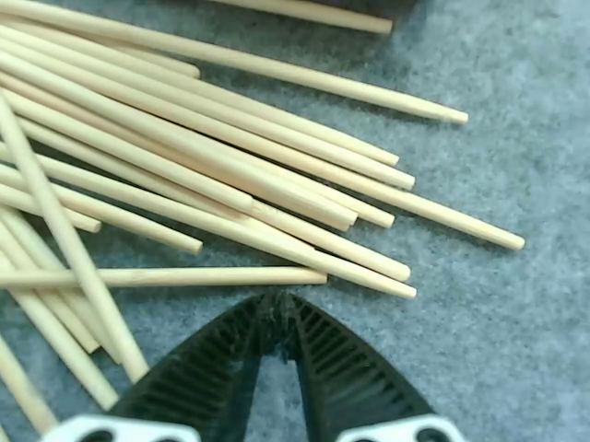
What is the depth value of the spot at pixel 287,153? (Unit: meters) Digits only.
0.136
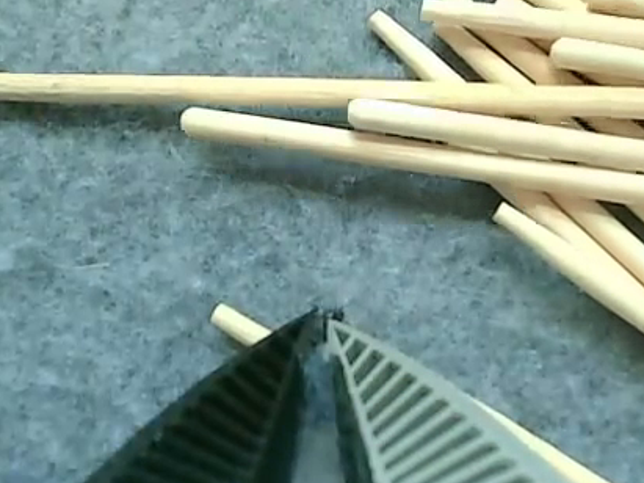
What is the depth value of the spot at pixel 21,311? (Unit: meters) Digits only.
0.146
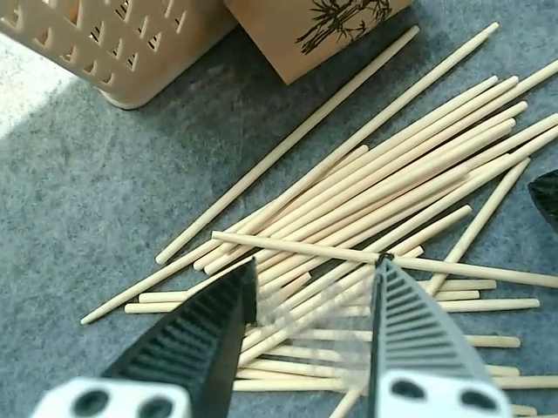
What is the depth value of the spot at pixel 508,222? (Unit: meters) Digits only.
0.206
